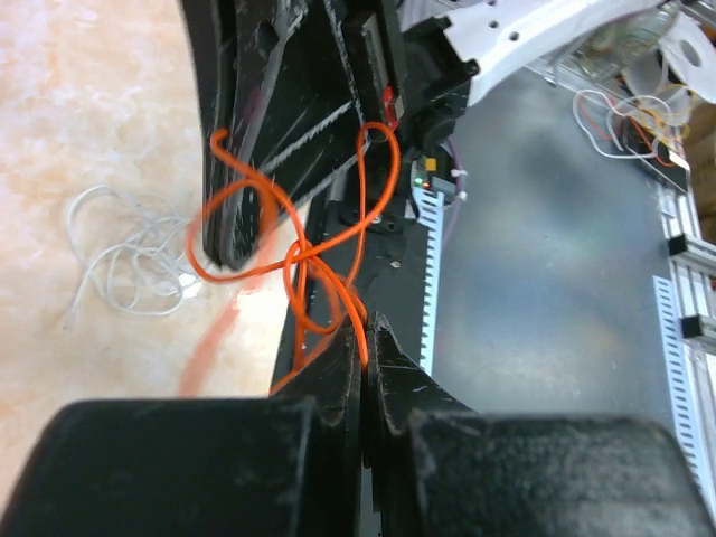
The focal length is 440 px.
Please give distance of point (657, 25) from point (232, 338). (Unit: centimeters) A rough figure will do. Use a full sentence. The actual distance between point (657, 25) and point (232, 338) is close to 73 cm.
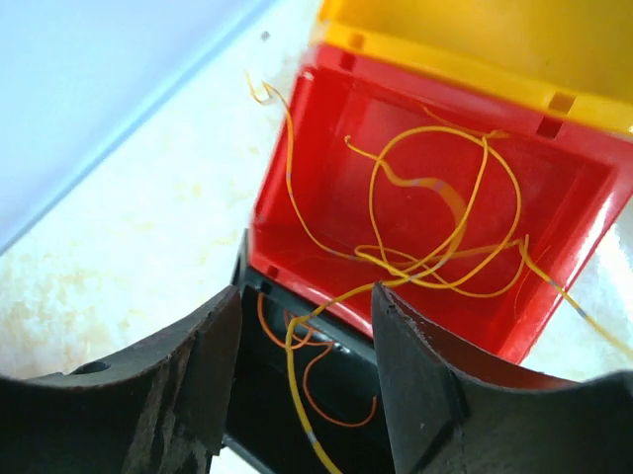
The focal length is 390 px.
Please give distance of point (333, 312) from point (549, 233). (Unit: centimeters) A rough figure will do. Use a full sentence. The actual distance between point (333, 312) and point (549, 233) is close to 13 cm.
